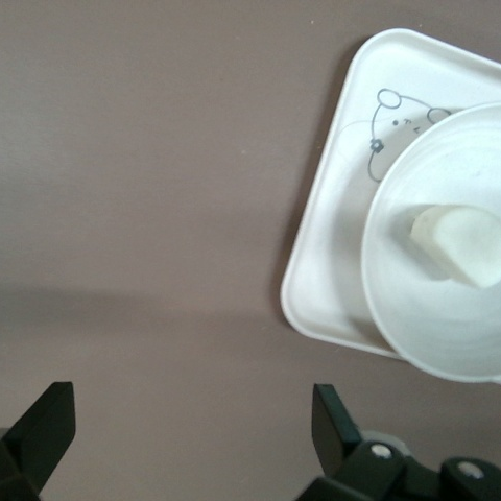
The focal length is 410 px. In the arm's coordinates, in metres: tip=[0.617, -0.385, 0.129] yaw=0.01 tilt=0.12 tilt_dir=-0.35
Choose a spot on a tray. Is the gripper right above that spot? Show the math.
Tray: at (330, 271)
Where the gripper would land: (183, 317)
Gap right in the picture ≈ 0.109 m
Gap up in the picture ≈ 0.030 m
Picture right, in the arm's axes = (cos(yaw), sin(yaw)) = (cos(0.01), sin(0.01)) = (1.000, 0.010)
Picture up, in the arm's axes = (-sin(yaw), cos(yaw)) = (-0.010, 1.000)
Move = gap right × picture right + gap up × picture up = 0.109 × (1.000, 0.010) + 0.030 × (-0.010, 1.000) = (0.109, 0.031) m
New position = tip + move = (0.617, -0.385) + (0.109, 0.031) = (0.726, -0.354) m
Length of the move = √(0.109² + 0.031²) = 0.113 m
Lined up (within 0.02 m)? 0.113 ≥ 0.02, so no
